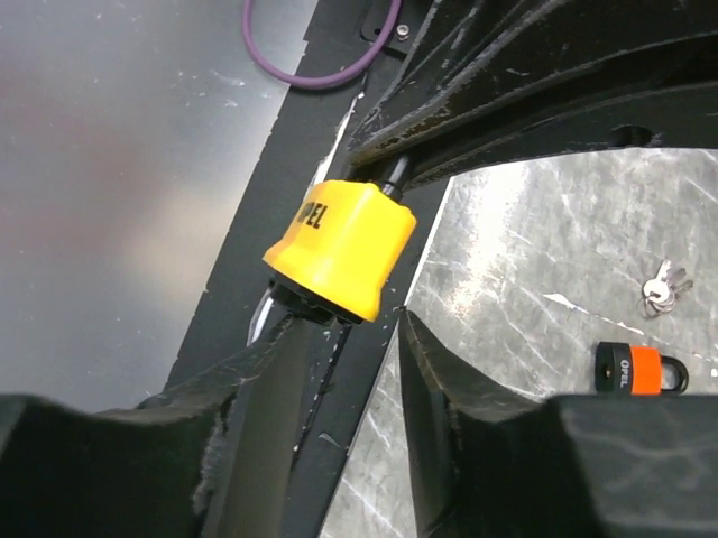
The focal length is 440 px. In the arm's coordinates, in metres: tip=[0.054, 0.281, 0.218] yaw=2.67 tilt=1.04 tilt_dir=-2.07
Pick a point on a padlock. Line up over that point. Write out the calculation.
Padlock: pixel (629, 370)
Where the gripper would land: (351, 321)
Error right in the image: about 0.210 m
Error up in the image: about -0.031 m
Image right, in the arm's axes = (cos(yaw), sin(yaw)) = (cos(2.67), sin(2.67)) = (-0.891, 0.454)
Image up, in the arm's axes = (-sin(yaw), cos(yaw)) = (-0.454, -0.891)
Move = error right * image right + error up * image up = 0.210 * (-0.891, 0.454) + (-0.031) * (-0.454, -0.891) = (-0.173, 0.123) m
Target = tip + move = (0.054, 0.281) + (-0.173, 0.123) = (-0.119, 0.404) m
Length of the move = sqrt((-0.173)^2 + 0.123^2) = 0.212 m
Lined up before moving (within 0.02 m)? 0.212 >= 0.02, so no
